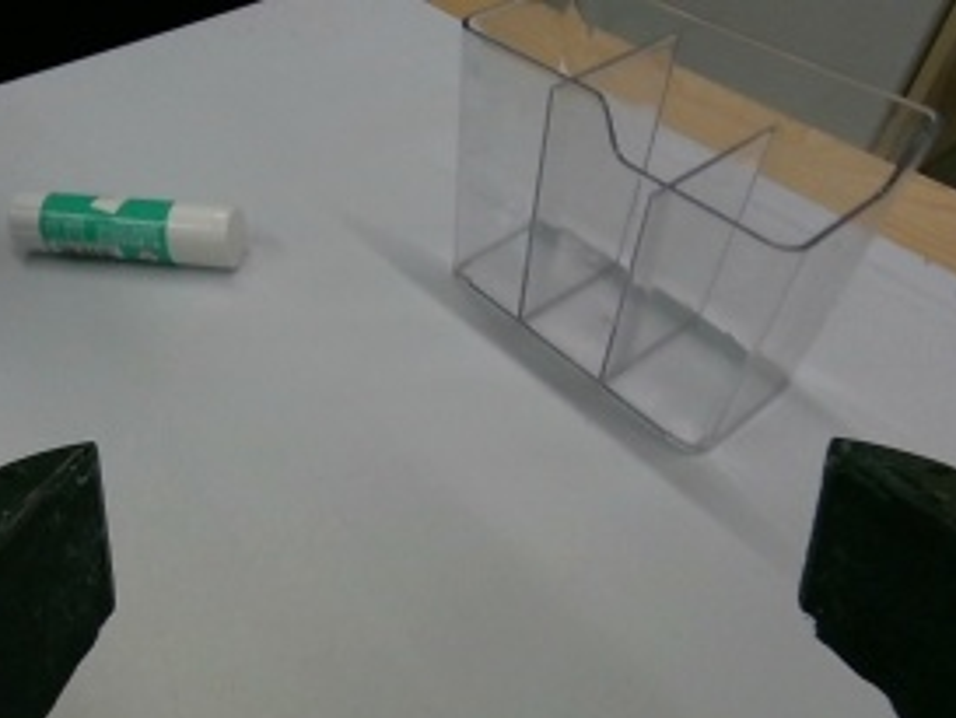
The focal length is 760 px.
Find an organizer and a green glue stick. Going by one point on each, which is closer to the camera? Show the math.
Organizer: at (649, 96), depth ≈ 25.6 cm
Green glue stick: at (162, 232), depth ≈ 30.5 cm
Depths: 25.6 < 30.5
Closer: organizer
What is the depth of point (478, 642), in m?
0.21
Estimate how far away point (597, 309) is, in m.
0.26
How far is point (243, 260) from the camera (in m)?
0.33
